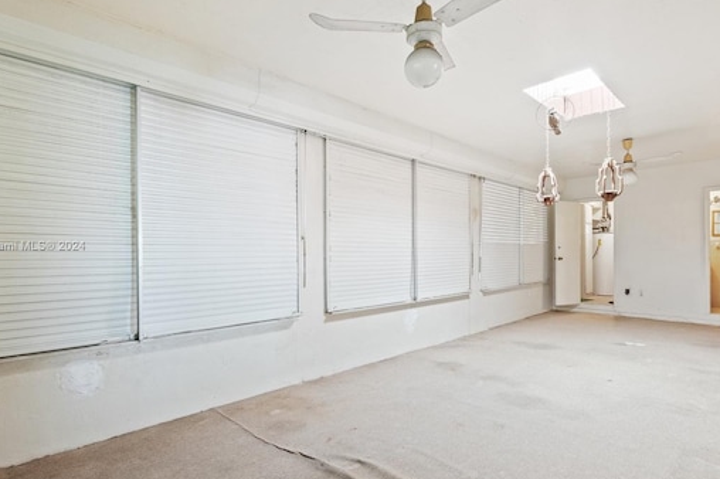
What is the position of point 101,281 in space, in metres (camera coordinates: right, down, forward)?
(-1.62, 0.26, 2.44)

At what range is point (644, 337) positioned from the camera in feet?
16.9

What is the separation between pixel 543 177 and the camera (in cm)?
379

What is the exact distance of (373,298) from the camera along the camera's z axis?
162 inches

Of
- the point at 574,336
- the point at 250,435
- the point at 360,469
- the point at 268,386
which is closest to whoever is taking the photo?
the point at 360,469

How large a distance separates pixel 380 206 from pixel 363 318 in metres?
1.20

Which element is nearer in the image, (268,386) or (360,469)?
(360,469)

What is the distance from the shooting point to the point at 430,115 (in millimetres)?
4195

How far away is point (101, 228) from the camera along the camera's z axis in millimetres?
2447

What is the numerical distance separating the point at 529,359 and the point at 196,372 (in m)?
3.32

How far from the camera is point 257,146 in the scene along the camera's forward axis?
3215 millimetres

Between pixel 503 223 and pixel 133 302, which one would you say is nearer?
pixel 133 302

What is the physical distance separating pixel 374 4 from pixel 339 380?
2.94 metres

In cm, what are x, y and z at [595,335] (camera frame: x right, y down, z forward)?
(322, 131, 535)

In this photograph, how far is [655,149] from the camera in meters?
5.48

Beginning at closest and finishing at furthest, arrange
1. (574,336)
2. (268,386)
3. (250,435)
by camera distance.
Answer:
1. (250,435)
2. (268,386)
3. (574,336)

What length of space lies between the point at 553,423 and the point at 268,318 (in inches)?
87.6

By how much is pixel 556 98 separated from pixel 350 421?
348 cm

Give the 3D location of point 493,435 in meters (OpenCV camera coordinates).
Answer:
(0.84, 1.24, 2.46)

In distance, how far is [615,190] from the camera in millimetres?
3678

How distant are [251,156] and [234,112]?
0.35 m

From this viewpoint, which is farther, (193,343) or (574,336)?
(574,336)

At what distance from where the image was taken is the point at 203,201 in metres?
2.88
